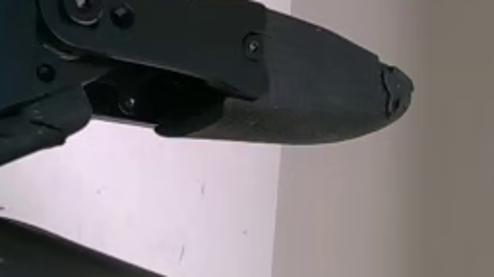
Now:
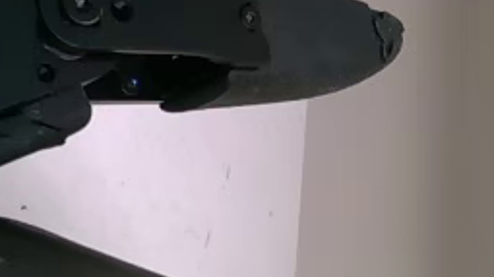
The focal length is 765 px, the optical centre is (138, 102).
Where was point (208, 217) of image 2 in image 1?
[183, 231]
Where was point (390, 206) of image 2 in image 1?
[365, 230]
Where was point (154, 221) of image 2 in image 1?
[129, 231]
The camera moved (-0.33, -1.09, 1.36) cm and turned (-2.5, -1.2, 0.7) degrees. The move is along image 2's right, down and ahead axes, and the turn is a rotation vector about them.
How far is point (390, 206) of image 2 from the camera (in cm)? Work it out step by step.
In image 1: (365, 230)
Lens distortion: small
With the camera's turn undone = (365, 230) rotated by (2.5, 1.2, -0.7) degrees = (382, 194)
Shift in y = 194 - 206 = -12 px
Pixels from centre = 194 - 102 = 92 px
Depth = (focal length * move down - pixels from centre * move ahead) / shift = (765 * (-1.09) - 92 * 1.36) / (-12) = (-833.85 - 125.12) / (-12) = -958.97 / (-12) = 79.9 cm
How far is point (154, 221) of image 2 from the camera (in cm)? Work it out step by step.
In image 1: (129, 231)
Lens distortion: small
With the camera's turn undone = (129, 231) rotated by (2.5, 1.2, -0.7) degrees = (146, 197)
Shift in y = 197 - 221 = -24 px
Pixels from centre = 197 - 102 = 95 px
Depth = (focal length * move down - pixels from centre * move ahead) / shift = (765 * (-1.09) - 95 * 1.36) / (-24) = (-833.85 - 129.2) / (-24) = -963.05 / (-24) = 40.1 cm
